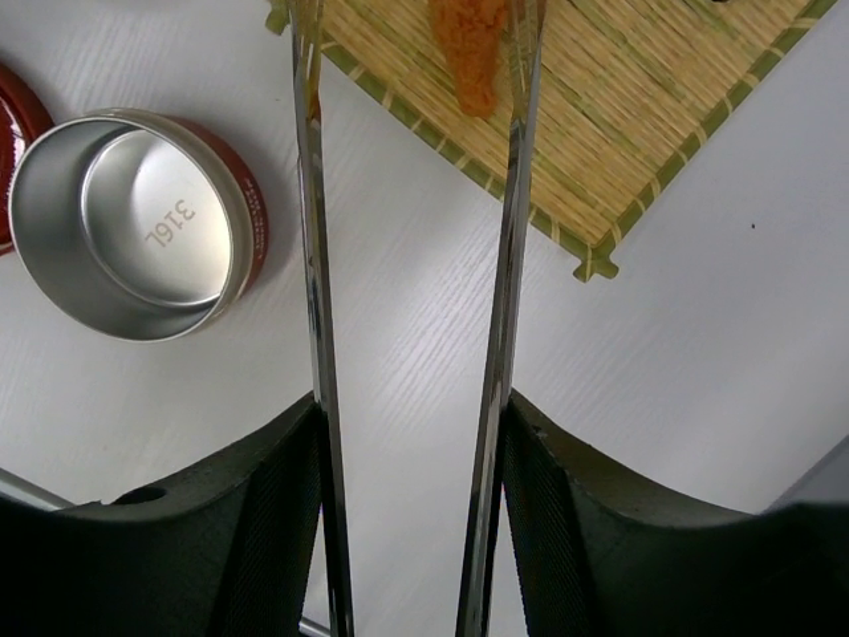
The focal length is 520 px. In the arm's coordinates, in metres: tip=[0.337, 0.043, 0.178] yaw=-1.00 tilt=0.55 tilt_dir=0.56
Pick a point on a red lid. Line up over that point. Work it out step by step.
Red lid: at (24, 118)
Spot straight below the gripper: (413, 267)
Offset right in the image ≈ -0.203 m
Offset up in the image ≈ 0.080 m
Image right, in the arm's axes = (cos(yaw), sin(yaw)) = (cos(-1.00), sin(-1.00)) = (0.540, -0.841)
Image up, in the arm's axes = (-sin(yaw), cos(yaw)) = (0.841, 0.540)
Move = offset right · image right + offset up · image up = -0.203 · (0.540, -0.841) + 0.080 · (0.841, 0.540) = (-0.042, 0.214) m
Goal = tip + move = (0.337, 0.043) + (-0.042, 0.214) = (0.295, 0.257) m
Distance to move = √((-0.042)² + 0.214²) = 0.218 m
Already lined up (within 0.02 m)? 0.218 ≥ 0.02, so no
